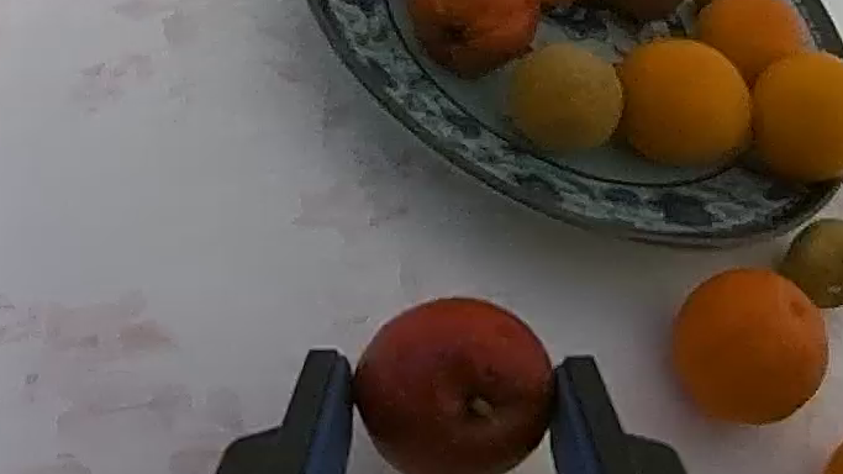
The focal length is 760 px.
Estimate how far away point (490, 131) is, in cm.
18.2
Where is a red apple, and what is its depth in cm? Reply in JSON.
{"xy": [454, 405], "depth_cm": 10.8}
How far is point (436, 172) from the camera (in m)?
0.179
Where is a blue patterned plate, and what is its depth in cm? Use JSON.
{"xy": [351, 4], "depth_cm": 18.8}
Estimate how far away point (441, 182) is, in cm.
17.7
